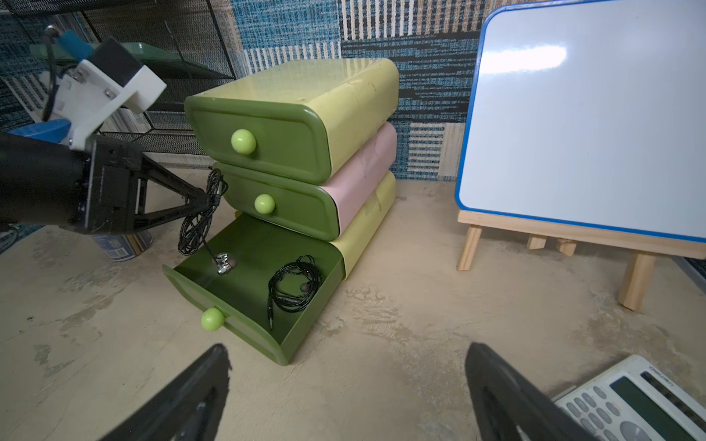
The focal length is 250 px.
- what is distance of the whiteboard located at (592, 126) to the camera
Roughly is fine.
- Approx. 10 inches
- camera to point (523, 424) distance pls
Roughly is fine.
- Approx. 3 inches
- Depth estimate for point (78, 194), please. Roughly is fine.
- Approx. 7 inches
- How far away does point (102, 27) sit from the point where this was shot? Roughly is fine.
- Approx. 22 inches
- Depth estimate for point (473, 176), please. Roughly is fine.
- Approx. 12 inches
- What's the 3D distance point (446, 145) to point (523, 424)? Roughly is fine.
- Approx. 21 inches
- From this vantage point, how far off is point (85, 204)? Roughly is fine.
- Approx. 7 inches
